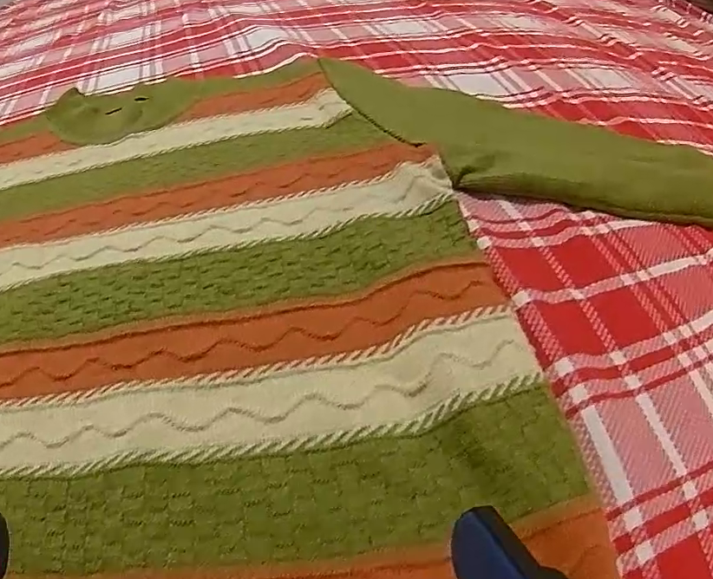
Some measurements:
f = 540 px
- How far is the surface at [416, 187] from the surface at [471, 243], in millimeters?
- roughly 47 millimeters
- How far into the scene is the surface at [310, 0], counting from the camera, in millimeters?
- roughly 646 millimeters
- Seen from the camera, which is farther off, the surface at [471, 243] or the surface at [406, 394]?
- the surface at [471, 243]
- From where this photo was taken, how far away is the surface at [416, 187], in millimeters?
- roughly 281 millimeters
- hey which is further back, the surface at [579, 465] or the surface at [464, 156]
- the surface at [464, 156]
- Check: the surface at [666, 449] nearer than 100 millimeters to camera?
- no
- need distance the surface at [406, 394] to the surface at [464, 156]
(Unit: millimeters)
- roughly 171 millimeters
